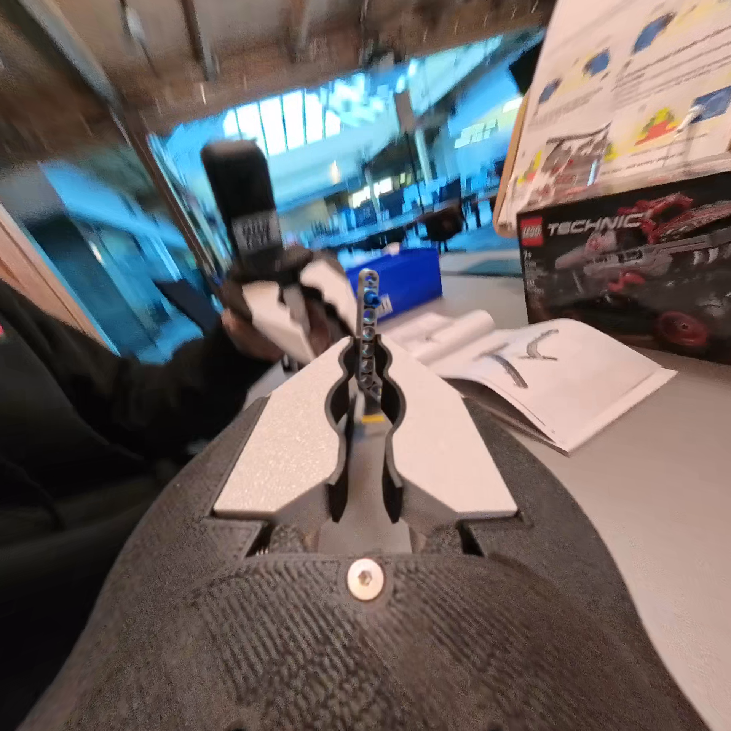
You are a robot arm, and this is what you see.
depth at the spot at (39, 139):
3.8m
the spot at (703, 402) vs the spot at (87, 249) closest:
the spot at (703, 402)
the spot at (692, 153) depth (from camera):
0.3m
